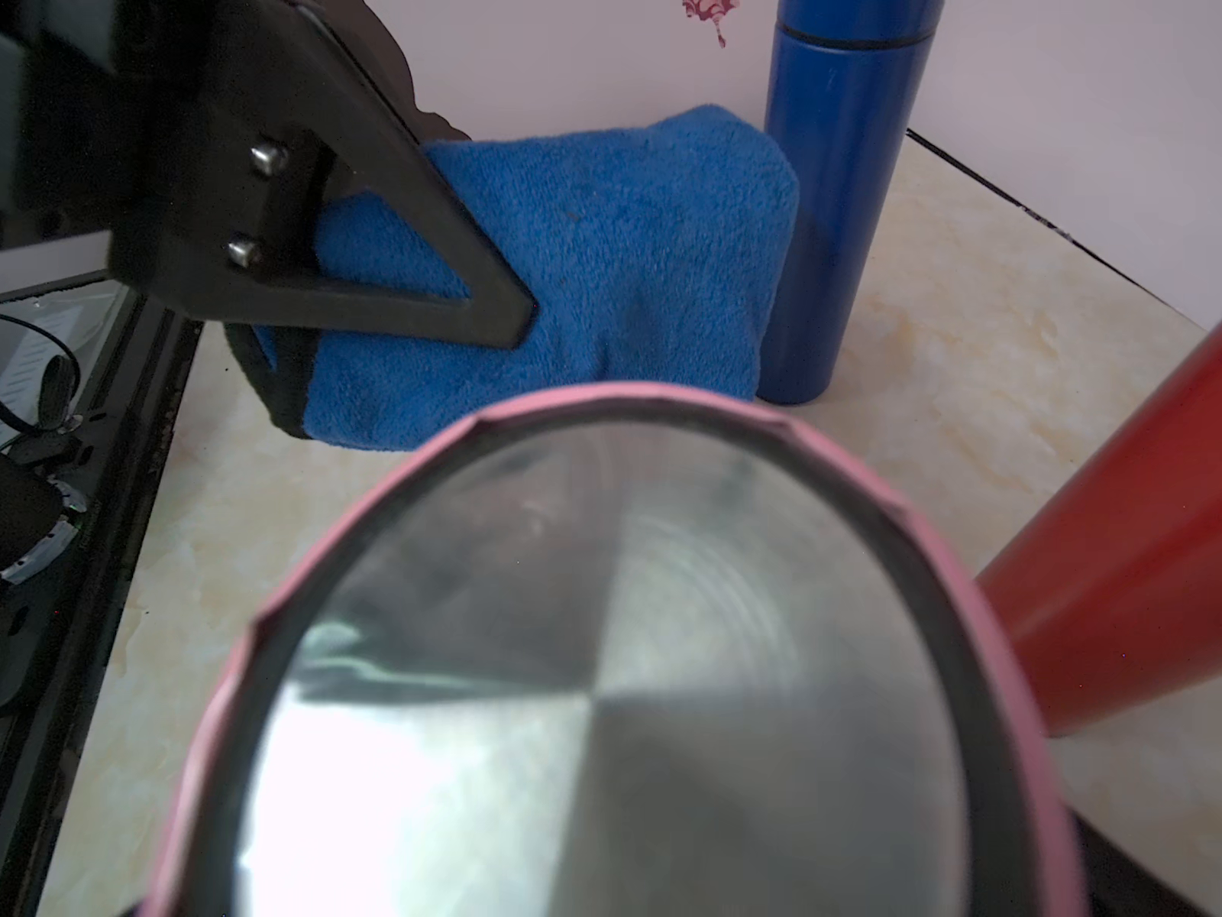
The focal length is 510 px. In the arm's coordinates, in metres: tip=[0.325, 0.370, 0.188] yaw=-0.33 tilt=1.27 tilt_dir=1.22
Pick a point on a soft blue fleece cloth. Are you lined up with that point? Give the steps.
Soft blue fleece cloth: at (636, 224)
Going straight down, the gripper lands at: (628, 889)
Gap right in the image ≈ -0.007 m
Gap up in the image ≈ 0.104 m
Image right, in the arm's axes = (cos(yaw), sin(yaw)) = (cos(-0.33), sin(-0.33)) = (0.946, -0.324)
Image up, in the arm's axes = (-sin(yaw), cos(yaw)) = (0.324, 0.946)
Move = gap right × image right + gap up × image up = -0.007 × (0.946, -0.324) + 0.104 × (0.324, 0.946) = (0.027, 0.101) m
New position = tip + move = (0.325, 0.370) + (0.027, 0.101) = (0.352, 0.471) m
Distance to move = √(0.027² + 0.101²) = 0.105 m
Lined up (within 0.02 m)? 0.105 ≥ 0.02, so no
